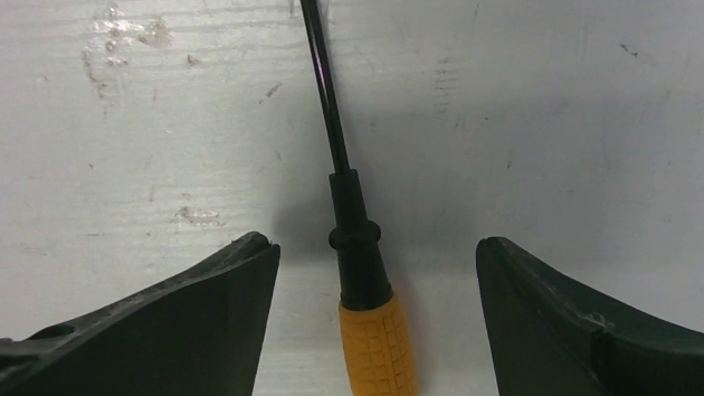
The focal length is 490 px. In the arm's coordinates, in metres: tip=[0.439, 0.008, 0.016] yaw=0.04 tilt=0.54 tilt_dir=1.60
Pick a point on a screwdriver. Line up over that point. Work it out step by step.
Screwdriver: pixel (376, 339)
Spot straight below the gripper: (374, 242)
Error right in the picture ~ 0.001 m
Error up in the picture ~ -0.029 m
Picture right, in the arm's axes = (cos(yaw), sin(yaw)) = (cos(0.04), sin(0.04)) = (0.999, 0.040)
Picture up, in the arm's axes = (-sin(yaw), cos(yaw)) = (-0.040, 0.999)
Move = error right * picture right + error up * picture up = 0.001 * (0.999, 0.040) + (-0.029) * (-0.040, 0.999) = (0.002, -0.029) m
Goal = tip + move = (0.439, 0.008) + (0.002, -0.029) = (0.441, -0.021) m
Length of the move = sqrt(0.002**2 + (-0.029)**2) = 0.029 m
Lined up before the move (within 0.02 m)? 0.029 >= 0.02, so no
